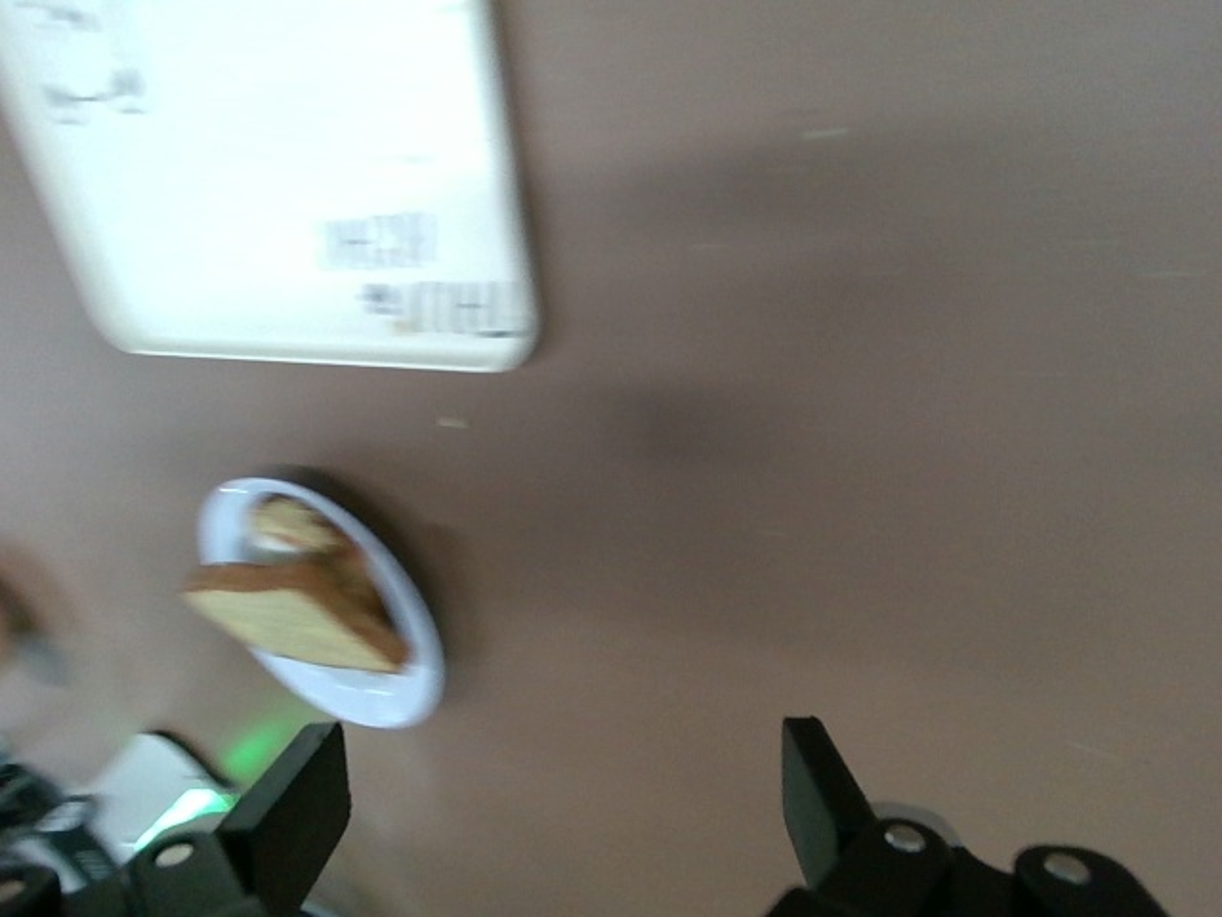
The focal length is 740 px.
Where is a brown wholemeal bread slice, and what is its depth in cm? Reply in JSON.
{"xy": [291, 610], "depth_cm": 48.4}
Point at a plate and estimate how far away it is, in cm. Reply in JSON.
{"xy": [367, 698], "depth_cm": 57.2}
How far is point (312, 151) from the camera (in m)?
0.405
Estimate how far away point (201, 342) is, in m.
0.523
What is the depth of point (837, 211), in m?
0.303
